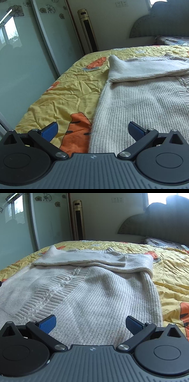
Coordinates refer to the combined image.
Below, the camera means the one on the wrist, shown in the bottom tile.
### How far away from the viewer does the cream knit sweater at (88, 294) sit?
237 mm

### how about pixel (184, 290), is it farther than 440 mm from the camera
No

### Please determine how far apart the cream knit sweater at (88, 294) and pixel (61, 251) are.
380 mm

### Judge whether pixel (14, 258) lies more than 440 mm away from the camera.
Yes

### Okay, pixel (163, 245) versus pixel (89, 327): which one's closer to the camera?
Pixel (89, 327)

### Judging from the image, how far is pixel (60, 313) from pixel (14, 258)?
1022 mm

